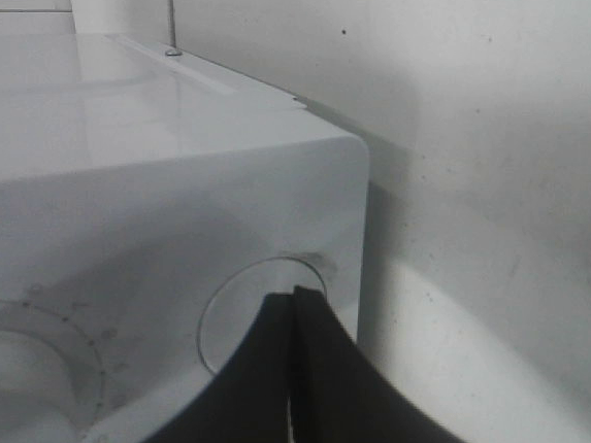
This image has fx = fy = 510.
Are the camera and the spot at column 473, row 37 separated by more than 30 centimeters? no
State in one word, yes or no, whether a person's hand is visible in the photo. No
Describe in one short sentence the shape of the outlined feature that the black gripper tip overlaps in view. It is round.
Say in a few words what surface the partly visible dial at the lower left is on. the front of the pale grey appliance
